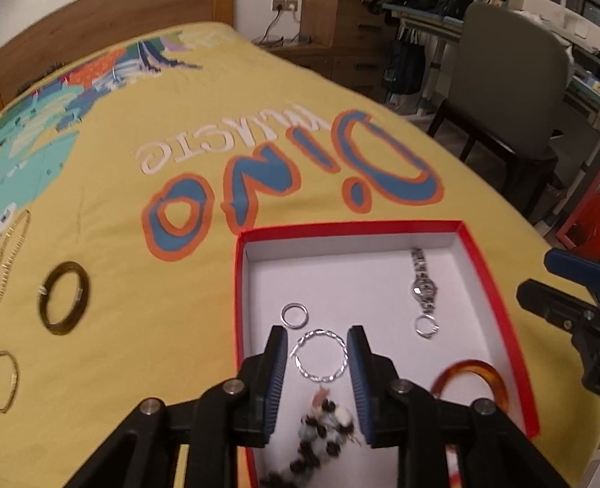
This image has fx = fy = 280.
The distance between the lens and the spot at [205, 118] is 416 millimeters.
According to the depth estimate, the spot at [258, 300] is 216 millimeters from the camera.
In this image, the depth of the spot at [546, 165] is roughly 673 millimeters.
